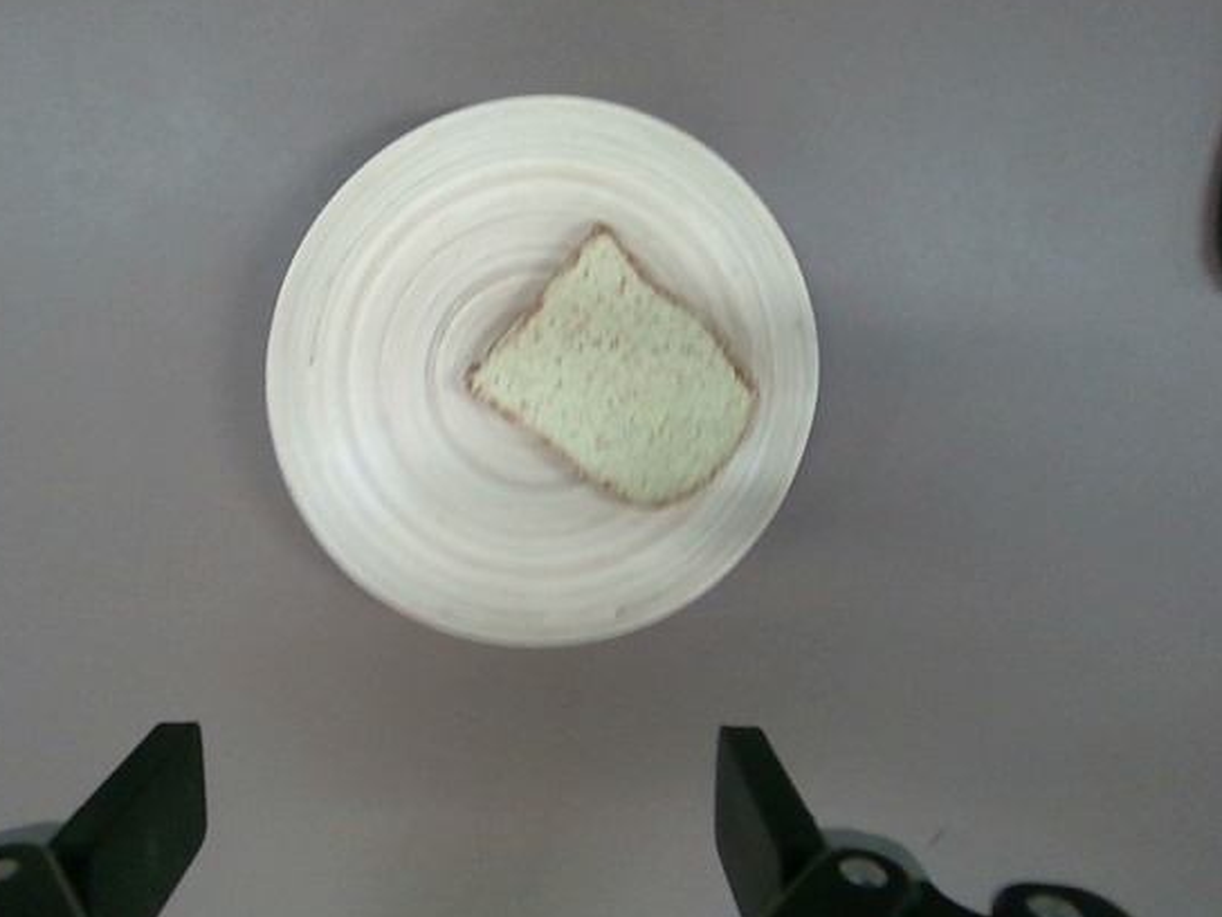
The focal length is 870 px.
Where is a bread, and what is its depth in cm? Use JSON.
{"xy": [609, 369], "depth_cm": 48.8}
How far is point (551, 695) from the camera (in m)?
0.570
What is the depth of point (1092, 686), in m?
0.609
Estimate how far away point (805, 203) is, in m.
0.512
